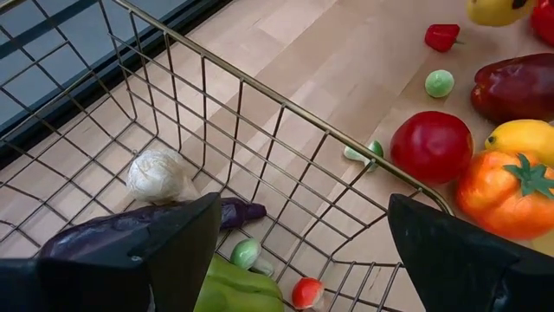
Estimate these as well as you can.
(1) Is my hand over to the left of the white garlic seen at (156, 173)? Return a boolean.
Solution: False
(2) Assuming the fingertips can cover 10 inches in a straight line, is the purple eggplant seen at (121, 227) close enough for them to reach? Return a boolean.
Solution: True
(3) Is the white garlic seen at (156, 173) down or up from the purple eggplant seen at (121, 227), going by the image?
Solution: Up.
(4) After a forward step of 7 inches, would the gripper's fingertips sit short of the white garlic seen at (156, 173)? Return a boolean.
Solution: False
